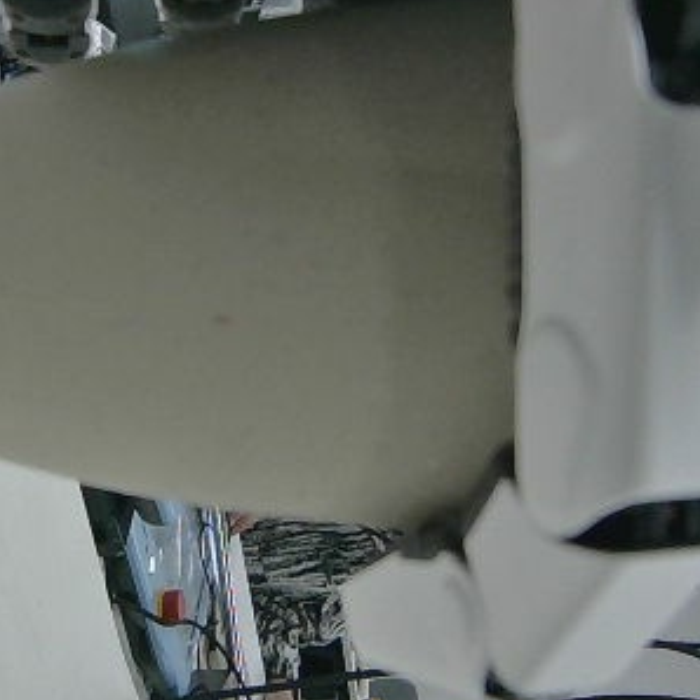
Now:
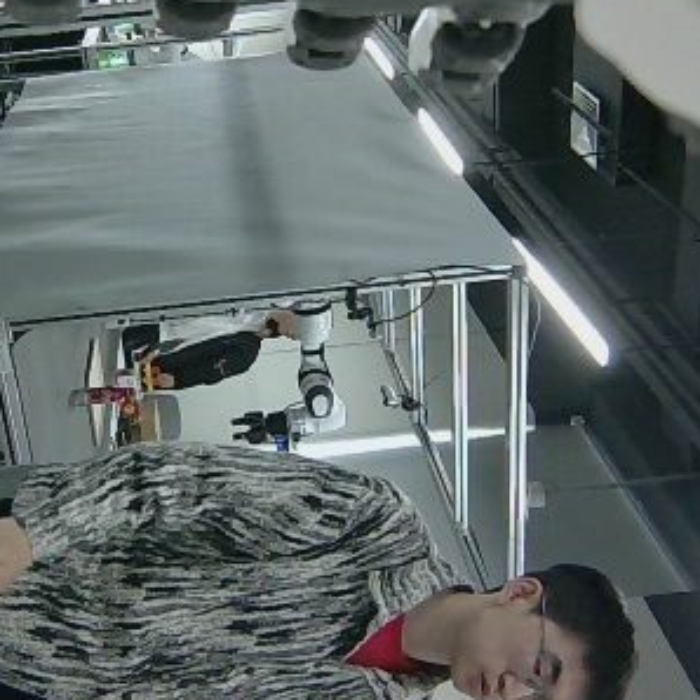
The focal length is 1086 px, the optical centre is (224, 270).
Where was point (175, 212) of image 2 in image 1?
hidden
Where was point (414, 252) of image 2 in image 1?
out of view
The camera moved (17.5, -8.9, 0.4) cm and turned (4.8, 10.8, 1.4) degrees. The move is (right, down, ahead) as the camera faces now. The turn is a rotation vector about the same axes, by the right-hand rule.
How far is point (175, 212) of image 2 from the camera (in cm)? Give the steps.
Same point in image 1: hidden, so can't triangulate
Depth by eye ≈ 297.3 cm
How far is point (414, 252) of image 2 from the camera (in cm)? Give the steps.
Same point in image 1: out of view, so can't triangulate
Depth by eye ≈ 256.9 cm
